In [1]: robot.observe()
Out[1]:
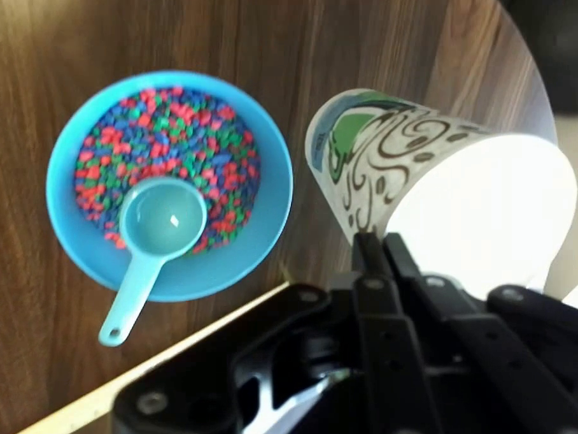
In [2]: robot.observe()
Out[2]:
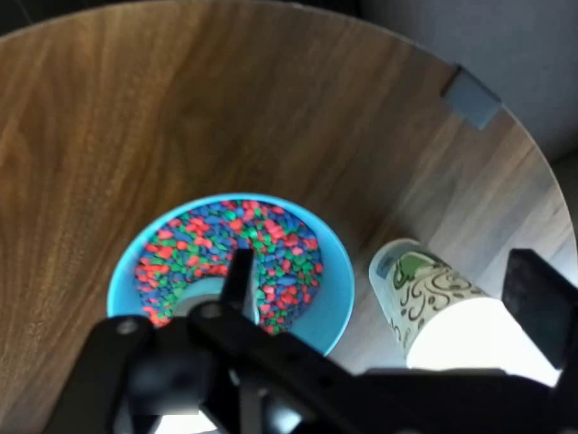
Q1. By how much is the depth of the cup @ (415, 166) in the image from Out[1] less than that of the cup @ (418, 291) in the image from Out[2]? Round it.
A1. 7 inches.

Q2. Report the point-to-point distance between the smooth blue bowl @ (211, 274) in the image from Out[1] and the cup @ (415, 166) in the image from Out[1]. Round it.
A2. 10 inches.

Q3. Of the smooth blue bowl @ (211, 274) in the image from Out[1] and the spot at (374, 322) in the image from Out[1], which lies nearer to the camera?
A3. The spot at (374, 322) in the image from Out[1].

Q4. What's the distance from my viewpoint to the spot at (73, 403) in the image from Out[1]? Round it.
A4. 18 inches.

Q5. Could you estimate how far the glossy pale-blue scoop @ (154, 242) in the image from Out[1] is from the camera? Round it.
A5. 14 inches.

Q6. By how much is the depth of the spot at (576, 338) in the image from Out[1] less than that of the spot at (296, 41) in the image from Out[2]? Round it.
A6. 9 inches.

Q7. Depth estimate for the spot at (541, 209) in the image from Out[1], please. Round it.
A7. 8 inches.

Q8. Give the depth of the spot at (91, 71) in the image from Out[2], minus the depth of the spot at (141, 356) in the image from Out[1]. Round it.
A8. -6 inches.

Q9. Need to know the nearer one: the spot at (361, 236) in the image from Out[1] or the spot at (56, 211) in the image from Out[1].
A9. The spot at (361, 236) in the image from Out[1].

